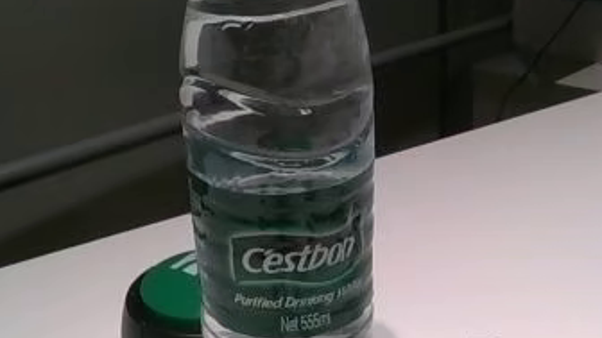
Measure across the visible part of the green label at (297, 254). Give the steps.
Real size ≈ 5.6 cm
Edges: (198, 258), (370, 252)
Size in pixels = sqrt((370 - 198)^2 + (258 - 252)^2) = 172 px
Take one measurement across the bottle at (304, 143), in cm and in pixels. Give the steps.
Real size ≈ 5.7 cm
Edges: (186, 147), (370, 142)
Size in pixels = sqrt((370 - 186)^2 + (147 - 142)^2) = 184 px
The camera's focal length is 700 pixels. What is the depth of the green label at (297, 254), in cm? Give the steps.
Depth = focal length * real size / size in pixels = 700 * 5.6 / 172 = 22.8 cm
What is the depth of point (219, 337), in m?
0.238
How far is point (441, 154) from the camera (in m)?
0.549
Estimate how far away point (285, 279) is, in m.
0.219
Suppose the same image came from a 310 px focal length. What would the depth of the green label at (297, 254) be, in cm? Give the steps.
Depth = focal length * real size / size in pixels = 310 * 5.6 / 172 = 10.1 cm
